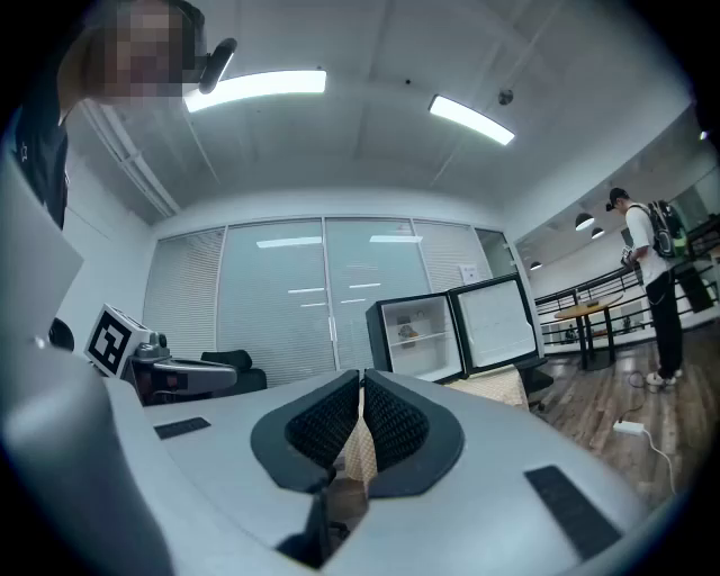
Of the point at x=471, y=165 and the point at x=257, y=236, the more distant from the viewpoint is the point at x=471, y=165.
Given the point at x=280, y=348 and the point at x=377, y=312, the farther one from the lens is the point at x=280, y=348.
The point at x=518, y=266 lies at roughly 228 cm from the camera.
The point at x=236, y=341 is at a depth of 127 cm.
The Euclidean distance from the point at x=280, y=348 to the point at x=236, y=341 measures 41 cm.
